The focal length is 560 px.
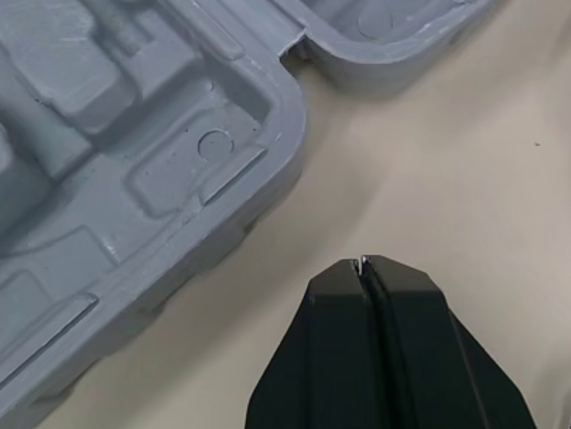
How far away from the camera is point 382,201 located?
0.123 m

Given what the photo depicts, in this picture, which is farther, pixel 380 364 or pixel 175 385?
pixel 175 385

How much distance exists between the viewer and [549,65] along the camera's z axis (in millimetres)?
129

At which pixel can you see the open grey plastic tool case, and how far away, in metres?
[106, 152], 0.128 metres

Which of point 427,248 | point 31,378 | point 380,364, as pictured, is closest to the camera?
point 380,364

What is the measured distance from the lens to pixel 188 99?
0.425 ft

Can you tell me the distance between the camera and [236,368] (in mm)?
115

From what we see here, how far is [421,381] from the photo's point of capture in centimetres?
6.2

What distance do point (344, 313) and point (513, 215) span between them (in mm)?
64

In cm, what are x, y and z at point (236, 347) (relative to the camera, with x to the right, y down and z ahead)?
(-1.0, 2.8, 11.6)

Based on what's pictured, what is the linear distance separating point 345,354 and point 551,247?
2.82 inches

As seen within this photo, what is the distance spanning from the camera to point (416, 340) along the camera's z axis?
6.7 centimetres

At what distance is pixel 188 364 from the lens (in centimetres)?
11.7

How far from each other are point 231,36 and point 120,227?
0.155 ft

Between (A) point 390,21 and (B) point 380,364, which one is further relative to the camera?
(A) point 390,21

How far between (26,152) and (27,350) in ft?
0.153

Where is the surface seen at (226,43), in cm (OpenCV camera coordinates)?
(-1.2, -3.5, 11.6)

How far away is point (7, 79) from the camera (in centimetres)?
13.5
